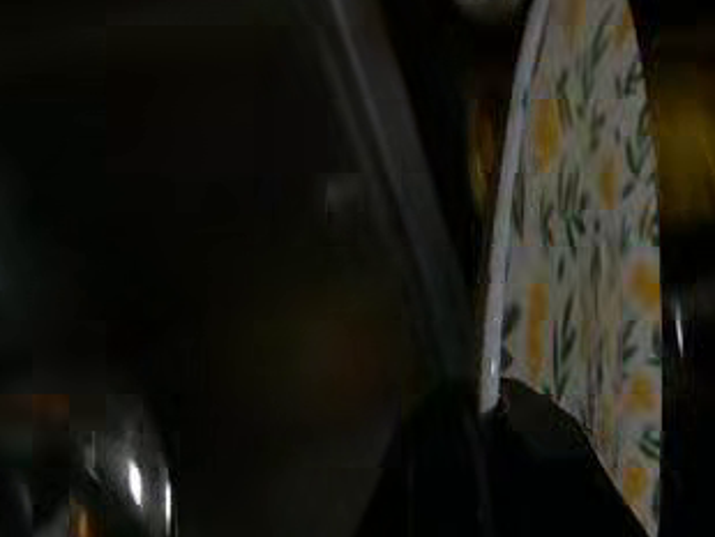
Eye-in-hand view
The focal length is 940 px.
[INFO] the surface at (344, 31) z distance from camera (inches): 12.2
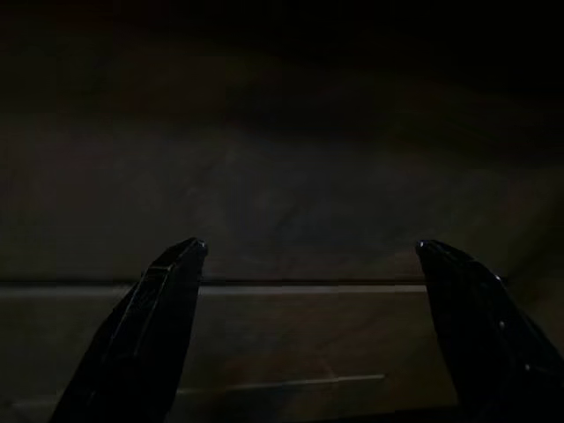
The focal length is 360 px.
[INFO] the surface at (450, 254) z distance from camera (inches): 3.8
